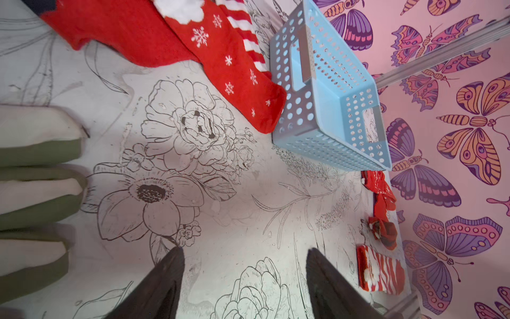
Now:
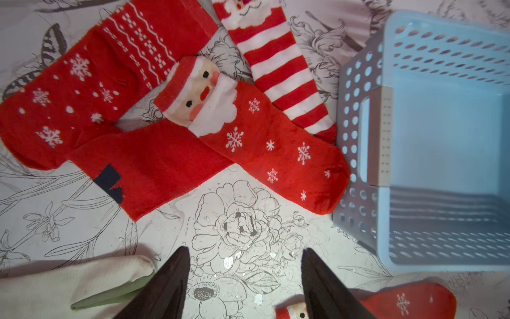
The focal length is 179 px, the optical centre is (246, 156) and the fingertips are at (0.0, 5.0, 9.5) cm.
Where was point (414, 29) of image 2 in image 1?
[312, 15]
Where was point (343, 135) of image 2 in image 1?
[277, 75]
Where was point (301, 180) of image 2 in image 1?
[251, 98]
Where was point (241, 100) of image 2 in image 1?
[208, 9]
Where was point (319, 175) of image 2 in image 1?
[263, 101]
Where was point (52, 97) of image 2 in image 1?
out of view
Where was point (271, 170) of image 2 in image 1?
[228, 83]
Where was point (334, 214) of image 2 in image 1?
[274, 133]
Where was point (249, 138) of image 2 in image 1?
[212, 44]
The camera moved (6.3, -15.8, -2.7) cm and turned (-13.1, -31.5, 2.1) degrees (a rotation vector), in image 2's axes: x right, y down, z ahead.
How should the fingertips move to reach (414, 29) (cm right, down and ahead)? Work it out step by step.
Same point in image 1: (312, 15)
Lens distortion: small
Corrected for the turn = (312, 15) rotated by (13.1, 31.5, -2.1) degrees = (531, -215)
Parallax in y = -215 − 29 = -244 px
Pixels from centre = -215 − 156 = -371 px
Depth = (focal length × move down − pixels from centre × move ahead) ÷ parallax = (179 × (-15.8) − (-371) × (-2.7)) ÷ (-244) = (-2828.2 − 1001.7) ÷ (-244) = -3829.9 ÷ (-244) = 15.7 cm
Right of the camera ≈ 14.8 cm
Down from the camera ≈ -10.5 cm
From the fingertips = (right, down, depth) − fingertips = (14.8, -10.5, 15.7) − (0.0, 5.0, 9.5) = (14.8, -15.5, 6.2) cm
Between the fingers? no
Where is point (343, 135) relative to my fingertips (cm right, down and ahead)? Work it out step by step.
Same point in image 1: (277, 75)
Lens distortion: small
Corrected for the turn = (277, 75) rotated by (13.1, 31.5, -2.1) degrees = (418, -28)
Parallax in y = -28 − 135 = -163 px
Pixels from centre = -28 − 156 = -184 px
Depth = (focal length × move down − pixels from centre × move ahead) ÷ parallax = (179 × (-15.8) − (-184) × (-2.7)) ÷ (-163) = (-2828.2 − 496.8) ÷ (-163) = -3325 ÷ (-163) = 20.4 cm
Right of the camera = (x − centre x) × depth ÷ focal length = (343 − 246) × 20.4 ÷ 179 = 11.1 cm
Down from the camera = (y − centre y) × depth ÷ focal length = (135 − 156) × 20.4 ÷ 179 = -2.4 cm
From the fingertips = (right, down, depth) − fingertips = (11.1, -2.4, 20.4) − (0.0, 5.0, 9.5) = (11.1, -7.4, 10.9) cm
Between the fingers? no
